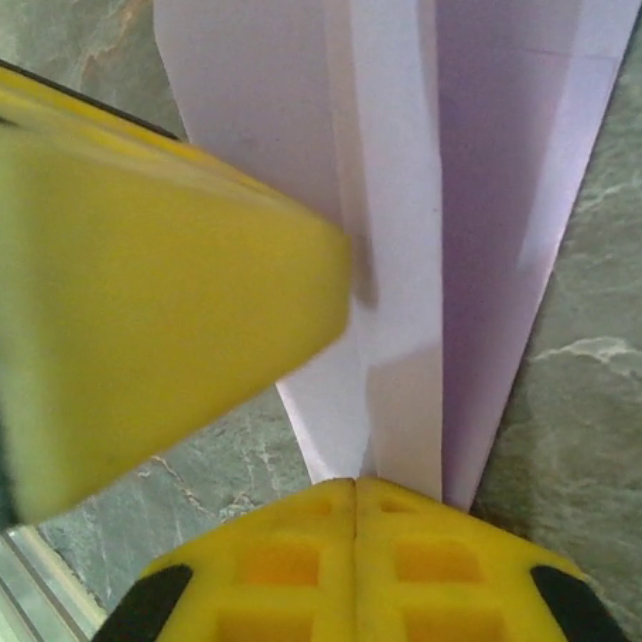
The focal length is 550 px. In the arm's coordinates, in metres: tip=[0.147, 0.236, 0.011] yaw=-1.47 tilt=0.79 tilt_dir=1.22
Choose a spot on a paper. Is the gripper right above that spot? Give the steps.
Paper: pixel (429, 118)
Where the gripper would land: (369, 502)
Offset right in the image: about 0.011 m
Offset up in the image: about 0.062 m
Image right, in the arm's axes = (cos(yaw), sin(yaw)) = (cos(-1.47), sin(-1.47)) = (0.101, -0.995)
Image up, in the arm's axes = (-sin(yaw), cos(yaw)) = (0.995, 0.101)
Move = offset right * image right + offset up * image up = 0.011 * (0.101, -0.995) + 0.062 * (0.995, 0.101) = (0.063, -0.005) m
Goal = tip + move = (0.147, 0.236) + (0.063, -0.005) = (0.210, 0.231) m
Length of the move = sqrt(0.063^2 + (-0.005)^2) = 0.063 m
Lined up (within 0.02 m)? 0.063 >= 0.02, so no
